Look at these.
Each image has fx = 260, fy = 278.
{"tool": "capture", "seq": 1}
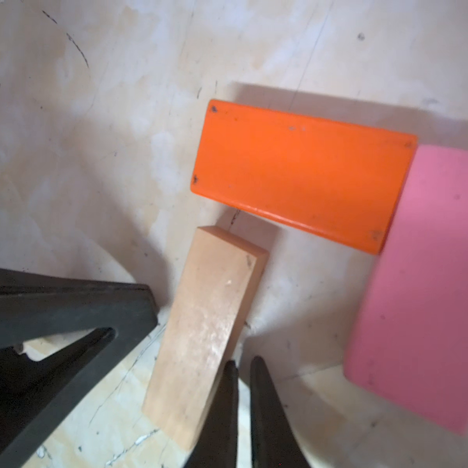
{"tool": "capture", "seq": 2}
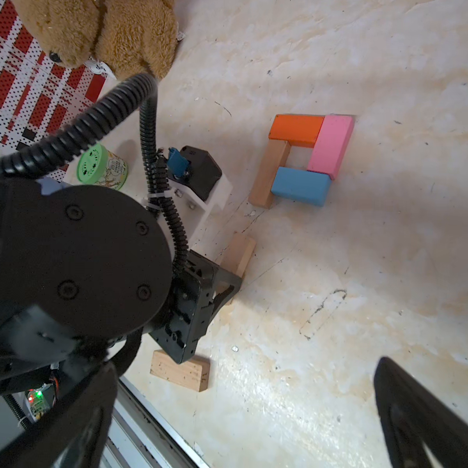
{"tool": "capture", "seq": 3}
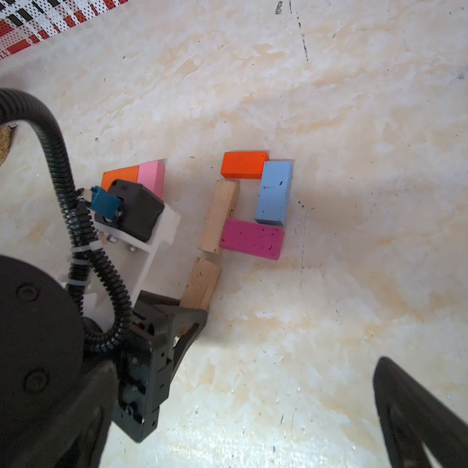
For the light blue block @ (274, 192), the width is 3.0 cm.
